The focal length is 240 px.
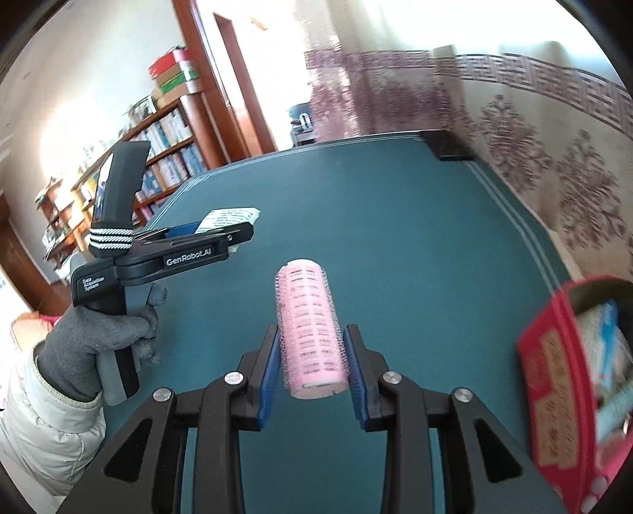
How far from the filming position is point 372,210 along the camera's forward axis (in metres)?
0.307

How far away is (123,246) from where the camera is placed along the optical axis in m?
0.127

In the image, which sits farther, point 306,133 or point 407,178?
point 306,133

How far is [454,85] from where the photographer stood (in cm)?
35.0

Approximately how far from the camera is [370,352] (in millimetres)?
93

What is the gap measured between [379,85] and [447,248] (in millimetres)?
460

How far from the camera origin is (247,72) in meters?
1.706

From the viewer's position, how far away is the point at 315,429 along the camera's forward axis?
145mm

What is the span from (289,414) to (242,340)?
8.7 centimetres

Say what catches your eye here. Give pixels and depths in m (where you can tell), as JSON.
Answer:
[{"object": "puffy pale sleeve", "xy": [46, 431]}, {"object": "patterned curtain", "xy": [534, 130]}, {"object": "packet", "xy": [229, 218], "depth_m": 0.239}, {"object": "red container", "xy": [553, 379]}, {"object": "grey knitted glove", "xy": [97, 336]}]

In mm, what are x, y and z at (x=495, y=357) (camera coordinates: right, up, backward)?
(142, -68, -140)

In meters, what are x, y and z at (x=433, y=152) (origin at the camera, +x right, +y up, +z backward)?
(0.235, 0.229, -0.389)

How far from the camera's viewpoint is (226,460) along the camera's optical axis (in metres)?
0.042

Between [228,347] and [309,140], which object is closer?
[228,347]

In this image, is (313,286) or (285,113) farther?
(285,113)

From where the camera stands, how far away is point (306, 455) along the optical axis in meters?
0.132

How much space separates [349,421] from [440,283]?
0.144m

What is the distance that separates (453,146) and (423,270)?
0.345 m
